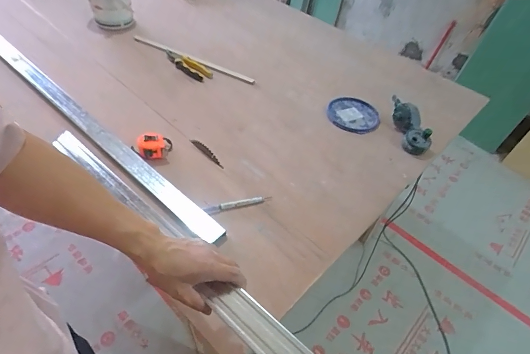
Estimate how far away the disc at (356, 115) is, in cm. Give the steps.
Opposite edges: (327, 106), (379, 123)
Actual size ≈ 17.2 cm
Size in the image = √((379 - 327)² + (123 - 106)²) = 55 px
Focal length ≈ 330 px
Distance = focal length · actual size / size in the image = 330 · 17.2 / 55 = 103.2 cm
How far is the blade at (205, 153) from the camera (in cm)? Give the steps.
Opposite edges: (193, 139), (223, 167)
Actual size ≈ 10.9 cm
Size in the image = √((223 - 193)² + (167 - 139)²) = 41 px
Distance = focal length · actual size / size in the image = 330 · 10.9 / 41 = 87.7 cm
